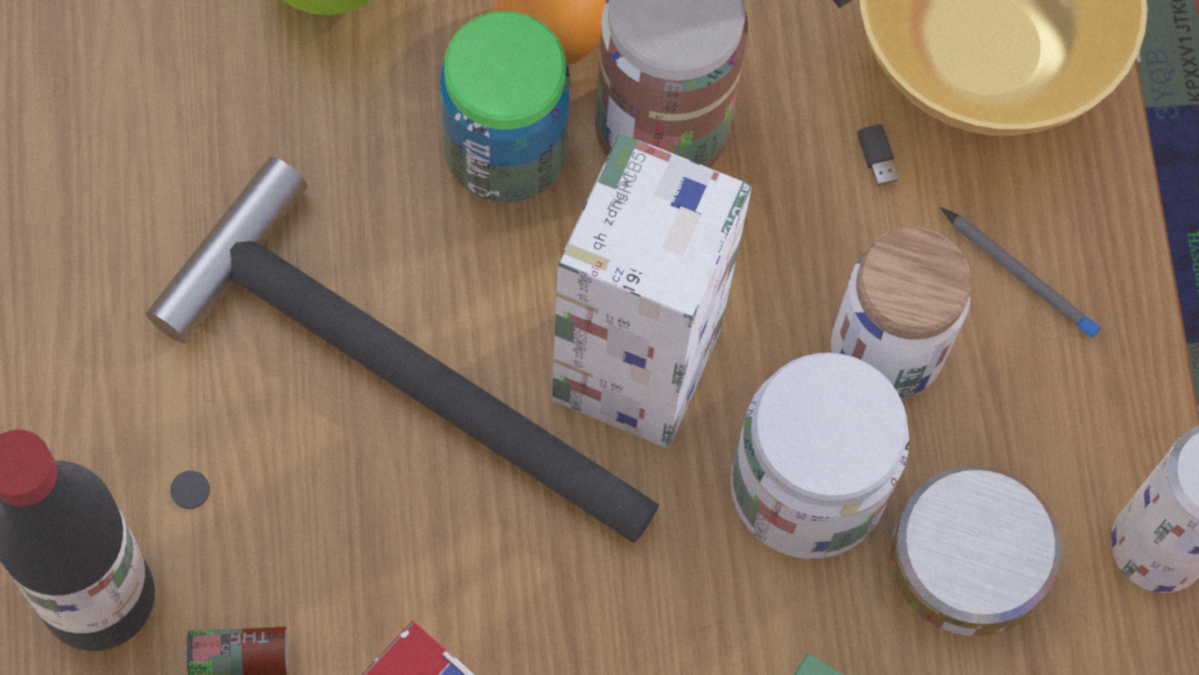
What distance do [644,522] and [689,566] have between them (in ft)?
0.12

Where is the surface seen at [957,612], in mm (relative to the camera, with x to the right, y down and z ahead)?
(183, 141, 1309)

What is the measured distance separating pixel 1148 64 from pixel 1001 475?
0.90 metres

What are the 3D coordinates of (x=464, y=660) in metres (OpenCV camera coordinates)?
(-0.070, 0.168, 1.327)

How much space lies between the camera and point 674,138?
1.36 metres

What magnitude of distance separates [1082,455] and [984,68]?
231mm

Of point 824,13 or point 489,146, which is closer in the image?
point 489,146

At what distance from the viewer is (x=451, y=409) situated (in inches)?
53.16

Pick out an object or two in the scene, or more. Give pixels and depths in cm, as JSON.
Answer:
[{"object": "pen", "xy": [1023, 273], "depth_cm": 140.3}, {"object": "jar", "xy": [505, 106], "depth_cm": 131.7}]

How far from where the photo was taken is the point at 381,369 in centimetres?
136.0

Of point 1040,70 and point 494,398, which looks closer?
point 494,398

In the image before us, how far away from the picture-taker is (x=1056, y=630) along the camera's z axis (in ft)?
4.40

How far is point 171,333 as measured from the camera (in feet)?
4.50

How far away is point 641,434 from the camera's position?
1.37 metres

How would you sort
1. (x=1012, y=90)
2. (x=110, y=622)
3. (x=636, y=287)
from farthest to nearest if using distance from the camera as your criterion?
1. (x=1012, y=90)
2. (x=110, y=622)
3. (x=636, y=287)

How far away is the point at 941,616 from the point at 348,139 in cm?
42.0

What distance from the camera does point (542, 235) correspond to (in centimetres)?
141.0

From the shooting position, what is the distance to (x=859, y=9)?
4.805 ft
